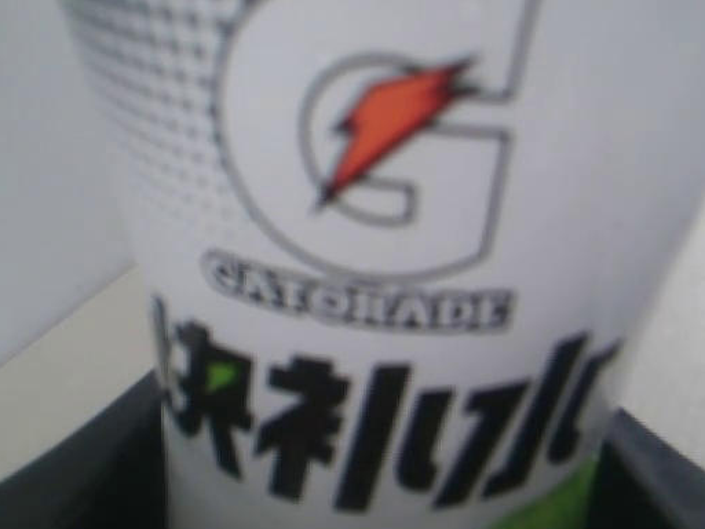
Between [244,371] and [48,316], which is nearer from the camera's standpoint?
[244,371]

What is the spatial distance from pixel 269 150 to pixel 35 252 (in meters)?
0.268

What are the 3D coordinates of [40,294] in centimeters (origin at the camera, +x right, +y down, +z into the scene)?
(-13.4, 1.2, 29.8)

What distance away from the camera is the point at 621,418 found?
0.097 metres

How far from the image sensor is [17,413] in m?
0.281

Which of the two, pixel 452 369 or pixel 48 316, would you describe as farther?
pixel 48 316

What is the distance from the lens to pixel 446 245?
0.197 ft

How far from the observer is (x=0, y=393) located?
11.52 inches

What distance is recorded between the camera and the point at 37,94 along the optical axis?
0.279 m

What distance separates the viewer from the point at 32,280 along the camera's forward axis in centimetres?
29.4

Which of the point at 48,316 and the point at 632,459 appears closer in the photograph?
the point at 632,459

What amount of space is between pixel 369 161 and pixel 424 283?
13mm

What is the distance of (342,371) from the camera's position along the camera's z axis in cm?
6.5

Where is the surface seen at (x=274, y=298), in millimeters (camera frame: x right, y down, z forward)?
(-7, 3, 63)

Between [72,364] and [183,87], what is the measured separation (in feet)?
0.886

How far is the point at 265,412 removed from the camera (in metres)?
0.069

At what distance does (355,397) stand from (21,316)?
267 mm

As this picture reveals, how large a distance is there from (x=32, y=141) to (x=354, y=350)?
0.261 m

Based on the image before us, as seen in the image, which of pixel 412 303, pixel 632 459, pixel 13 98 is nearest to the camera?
pixel 412 303

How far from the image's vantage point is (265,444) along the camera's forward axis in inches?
2.77

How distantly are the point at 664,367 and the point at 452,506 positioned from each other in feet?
0.482

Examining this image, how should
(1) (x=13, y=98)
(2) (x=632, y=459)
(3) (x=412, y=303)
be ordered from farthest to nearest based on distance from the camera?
(1) (x=13, y=98) > (2) (x=632, y=459) > (3) (x=412, y=303)

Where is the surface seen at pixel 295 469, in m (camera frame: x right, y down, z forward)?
(-0.006, 0.021, 0.071)
